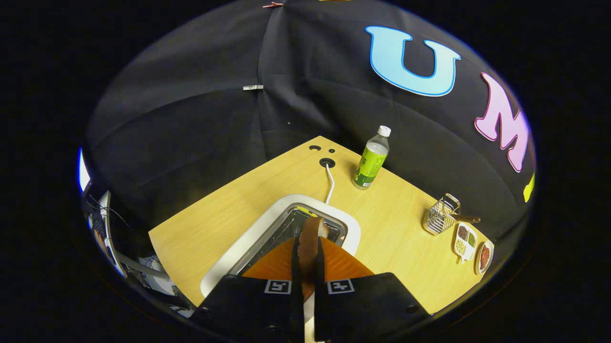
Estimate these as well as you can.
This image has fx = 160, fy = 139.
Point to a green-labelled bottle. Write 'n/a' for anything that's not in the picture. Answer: (371, 158)
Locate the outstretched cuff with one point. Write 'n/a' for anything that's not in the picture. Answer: n/a
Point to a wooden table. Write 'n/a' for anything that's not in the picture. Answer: (215, 224)
